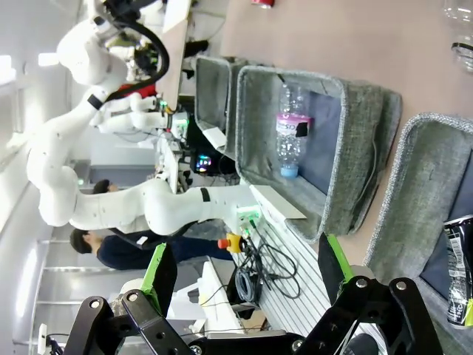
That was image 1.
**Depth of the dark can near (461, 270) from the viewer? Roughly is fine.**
182 millimetres.

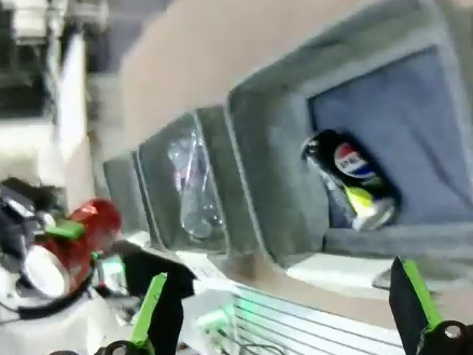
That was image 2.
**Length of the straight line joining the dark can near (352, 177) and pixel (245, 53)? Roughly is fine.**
319 millimetres.

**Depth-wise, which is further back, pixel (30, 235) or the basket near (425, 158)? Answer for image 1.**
Pixel (30, 235).

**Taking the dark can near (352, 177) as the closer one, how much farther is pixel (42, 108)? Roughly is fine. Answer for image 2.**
4645 millimetres.

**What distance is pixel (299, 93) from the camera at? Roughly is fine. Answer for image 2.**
468 millimetres.

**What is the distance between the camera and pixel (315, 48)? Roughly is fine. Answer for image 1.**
446 millimetres.

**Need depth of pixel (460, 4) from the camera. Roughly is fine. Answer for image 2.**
295 millimetres.

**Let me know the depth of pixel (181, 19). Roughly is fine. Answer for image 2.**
811 millimetres.

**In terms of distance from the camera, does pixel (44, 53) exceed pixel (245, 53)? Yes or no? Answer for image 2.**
Yes.

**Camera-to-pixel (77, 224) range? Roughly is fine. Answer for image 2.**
366 millimetres.

